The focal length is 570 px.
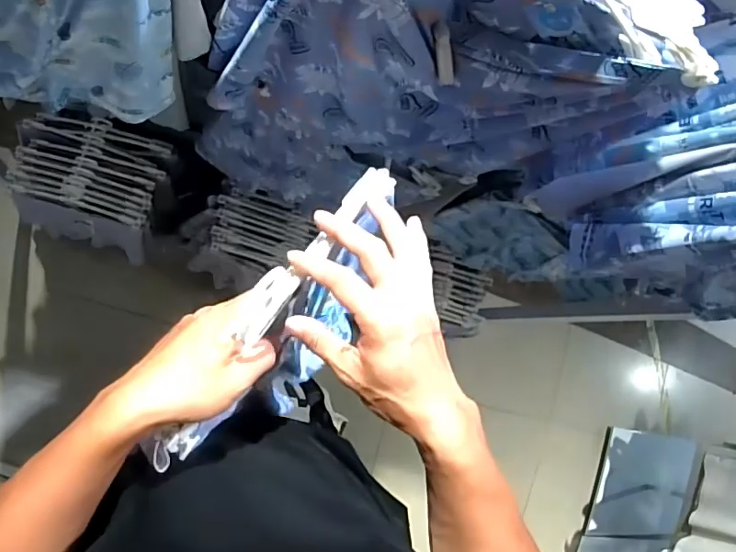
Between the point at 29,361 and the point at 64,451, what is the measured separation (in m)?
1.21

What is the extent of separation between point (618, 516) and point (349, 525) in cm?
226.5

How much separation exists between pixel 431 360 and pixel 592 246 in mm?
299

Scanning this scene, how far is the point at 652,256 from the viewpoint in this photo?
20.10 inches

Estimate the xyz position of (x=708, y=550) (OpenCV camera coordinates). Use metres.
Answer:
(1.125, 0.799, 1.383)

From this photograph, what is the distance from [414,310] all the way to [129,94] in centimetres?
31.5

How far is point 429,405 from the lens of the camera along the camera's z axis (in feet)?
1.22

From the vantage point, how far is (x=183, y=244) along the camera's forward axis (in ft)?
4.39

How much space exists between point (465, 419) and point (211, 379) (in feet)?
0.58

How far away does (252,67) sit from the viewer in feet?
1.48

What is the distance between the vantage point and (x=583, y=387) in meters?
2.14

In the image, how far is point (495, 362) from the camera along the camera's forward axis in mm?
2120

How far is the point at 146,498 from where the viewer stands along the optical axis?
35.8cm

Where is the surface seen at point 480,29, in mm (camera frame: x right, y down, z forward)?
(92, -189, 400)

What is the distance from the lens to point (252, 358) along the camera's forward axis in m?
0.39

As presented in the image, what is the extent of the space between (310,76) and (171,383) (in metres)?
0.30

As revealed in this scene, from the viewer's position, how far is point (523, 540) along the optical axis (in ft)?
1.34

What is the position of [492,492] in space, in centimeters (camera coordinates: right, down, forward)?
(9.7, 15.6, 39.0)
